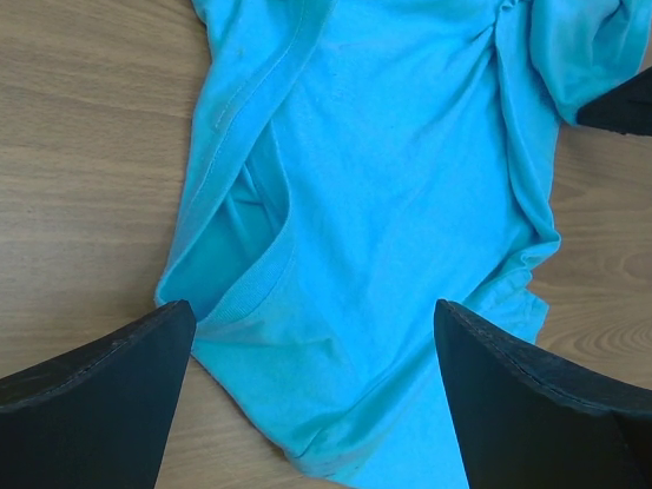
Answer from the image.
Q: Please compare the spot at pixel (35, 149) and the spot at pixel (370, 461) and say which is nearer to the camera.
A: the spot at pixel (35, 149)
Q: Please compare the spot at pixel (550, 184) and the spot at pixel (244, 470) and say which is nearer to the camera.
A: the spot at pixel (244, 470)
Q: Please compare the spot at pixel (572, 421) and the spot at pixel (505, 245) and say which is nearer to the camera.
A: the spot at pixel (572, 421)
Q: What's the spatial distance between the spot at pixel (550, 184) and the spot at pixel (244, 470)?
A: approx. 31.7 cm
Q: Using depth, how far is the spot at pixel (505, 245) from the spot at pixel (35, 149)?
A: approx. 30.3 cm
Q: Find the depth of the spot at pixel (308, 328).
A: approx. 24.2 cm
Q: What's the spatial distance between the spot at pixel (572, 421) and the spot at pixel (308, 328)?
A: approx. 18.3 cm
